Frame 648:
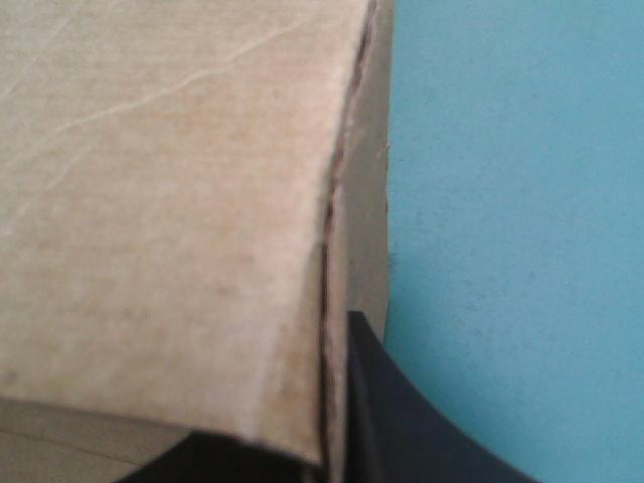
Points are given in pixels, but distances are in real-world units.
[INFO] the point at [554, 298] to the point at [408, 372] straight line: 76 millimeters
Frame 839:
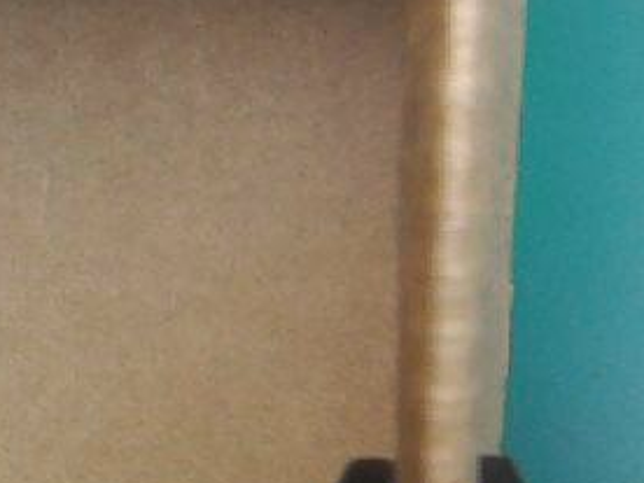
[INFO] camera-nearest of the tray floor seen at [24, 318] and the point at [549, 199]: the tray floor seen at [24, 318]
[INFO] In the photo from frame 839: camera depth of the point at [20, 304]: 209 millimeters
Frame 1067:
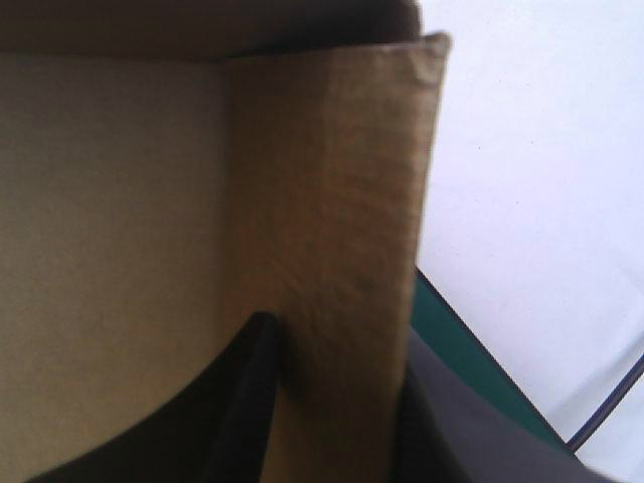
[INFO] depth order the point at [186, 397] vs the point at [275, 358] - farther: the point at [275, 358]
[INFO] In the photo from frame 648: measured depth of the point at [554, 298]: 233 millimeters
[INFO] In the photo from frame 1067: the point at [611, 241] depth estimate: 294 millimeters
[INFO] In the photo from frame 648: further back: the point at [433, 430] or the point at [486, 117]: the point at [486, 117]
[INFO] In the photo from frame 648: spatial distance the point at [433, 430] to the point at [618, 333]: 191 millimeters
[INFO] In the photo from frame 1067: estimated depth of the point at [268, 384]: 107 millimeters
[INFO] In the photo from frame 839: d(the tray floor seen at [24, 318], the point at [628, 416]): 224 millimeters
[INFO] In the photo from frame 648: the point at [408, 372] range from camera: 238 millimeters
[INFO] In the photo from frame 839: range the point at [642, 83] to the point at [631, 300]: 91 millimeters
